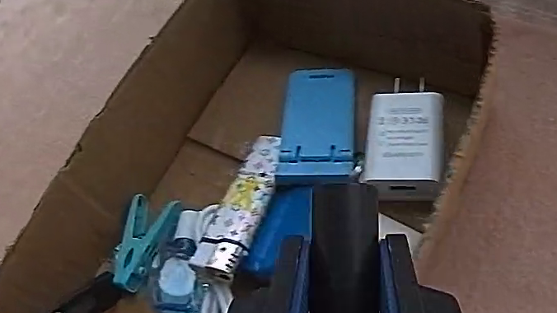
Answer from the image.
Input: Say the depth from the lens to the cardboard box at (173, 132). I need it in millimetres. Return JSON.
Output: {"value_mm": 282}
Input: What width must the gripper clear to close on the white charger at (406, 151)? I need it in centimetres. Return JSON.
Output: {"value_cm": 3.5}
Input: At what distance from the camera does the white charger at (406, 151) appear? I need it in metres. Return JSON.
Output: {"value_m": 0.225}
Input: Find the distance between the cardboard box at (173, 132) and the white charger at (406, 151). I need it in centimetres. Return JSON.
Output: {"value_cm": 13.8}
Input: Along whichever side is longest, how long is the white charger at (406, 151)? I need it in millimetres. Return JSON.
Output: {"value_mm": 51}
